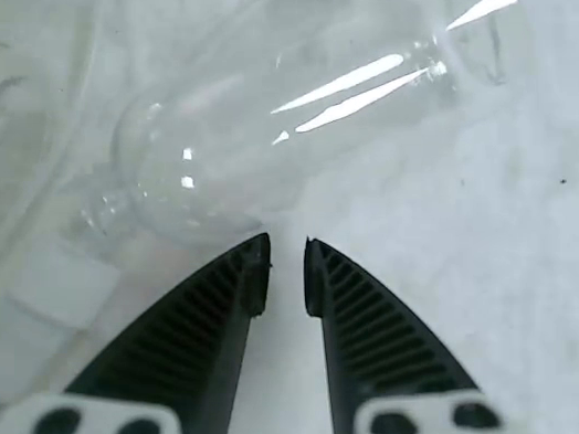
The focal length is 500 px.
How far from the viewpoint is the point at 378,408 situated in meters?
0.077

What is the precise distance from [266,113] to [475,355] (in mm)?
93

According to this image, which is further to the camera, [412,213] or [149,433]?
[412,213]

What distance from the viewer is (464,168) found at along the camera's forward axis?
0.486 feet

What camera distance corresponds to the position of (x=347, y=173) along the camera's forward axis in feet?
0.485

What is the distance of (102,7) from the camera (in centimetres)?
15.1

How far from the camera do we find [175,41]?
0.492ft

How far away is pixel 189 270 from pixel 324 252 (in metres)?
0.042

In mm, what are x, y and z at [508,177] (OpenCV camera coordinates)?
(66, -12, 148)

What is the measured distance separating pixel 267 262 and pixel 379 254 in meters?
0.036

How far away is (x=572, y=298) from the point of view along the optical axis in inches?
5.76

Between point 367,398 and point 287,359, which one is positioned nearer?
point 367,398

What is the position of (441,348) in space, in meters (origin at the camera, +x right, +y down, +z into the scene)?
(0.029, 0.025, 0.094)

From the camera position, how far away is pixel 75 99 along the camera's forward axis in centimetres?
14.9

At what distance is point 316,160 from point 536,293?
0.248ft

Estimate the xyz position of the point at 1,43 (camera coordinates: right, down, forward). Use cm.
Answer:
(-8.5, -5.2, 14.9)

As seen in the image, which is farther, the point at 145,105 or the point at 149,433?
the point at 145,105

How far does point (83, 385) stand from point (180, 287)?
1.24 inches

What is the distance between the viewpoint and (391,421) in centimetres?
7.6

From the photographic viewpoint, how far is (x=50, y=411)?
0.248 feet

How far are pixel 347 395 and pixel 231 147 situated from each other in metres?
0.081
